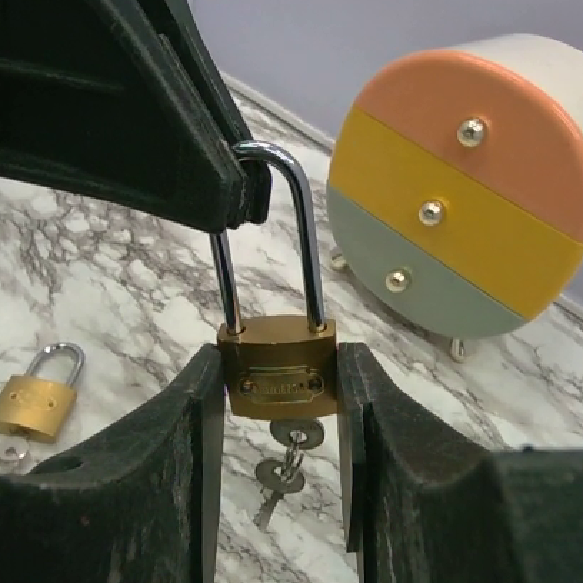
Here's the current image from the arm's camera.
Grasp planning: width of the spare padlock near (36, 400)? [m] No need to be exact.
Just about 0.05 m.
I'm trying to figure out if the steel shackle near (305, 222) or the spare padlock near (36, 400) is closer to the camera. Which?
The steel shackle is nearer.
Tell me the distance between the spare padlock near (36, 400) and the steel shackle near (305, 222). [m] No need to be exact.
Just about 0.33 m.
